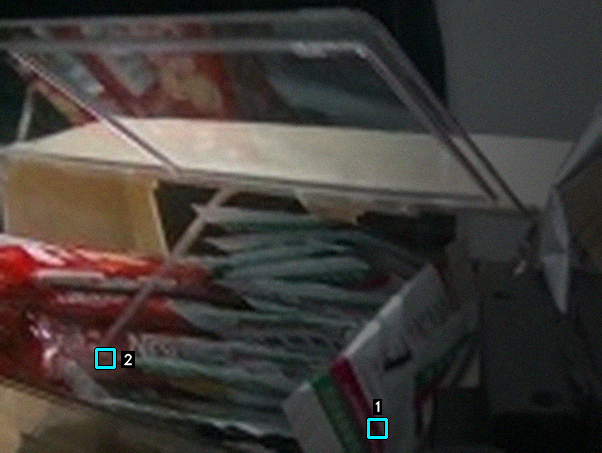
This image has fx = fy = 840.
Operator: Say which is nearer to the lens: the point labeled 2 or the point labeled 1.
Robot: The point labeled 1.
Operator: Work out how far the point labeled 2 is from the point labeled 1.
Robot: About 0.099 m.
